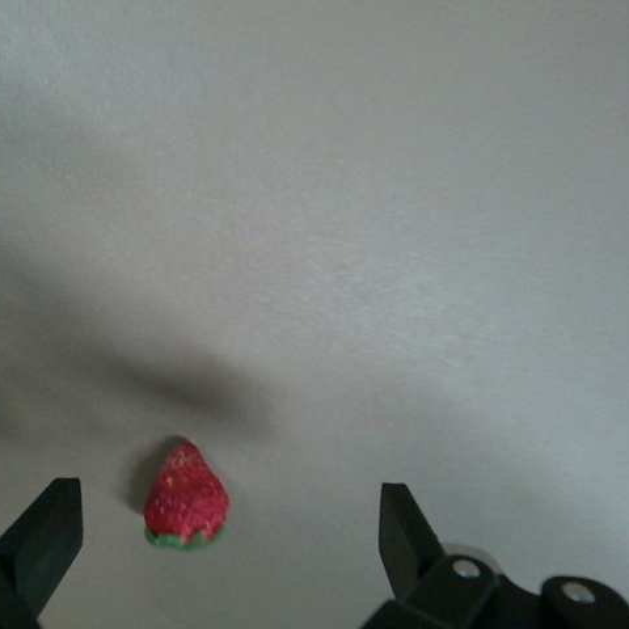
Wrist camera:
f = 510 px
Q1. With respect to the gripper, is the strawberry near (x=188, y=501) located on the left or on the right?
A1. left

